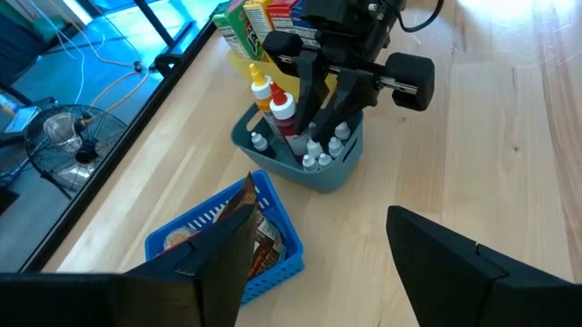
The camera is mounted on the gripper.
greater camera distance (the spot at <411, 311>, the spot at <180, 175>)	the spot at <180, 175>
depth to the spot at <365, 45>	28.3 centimetres
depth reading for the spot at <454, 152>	32.3 centimetres
